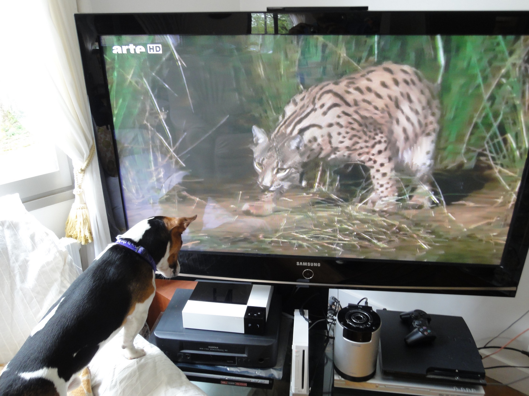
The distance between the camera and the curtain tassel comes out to 1346 millimetres.
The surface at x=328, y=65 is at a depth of 1033 millimetres.
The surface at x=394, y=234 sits 1134 millimetres from the camera.
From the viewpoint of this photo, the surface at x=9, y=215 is 1164 millimetres away.
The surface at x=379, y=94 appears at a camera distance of 1034 millimetres.
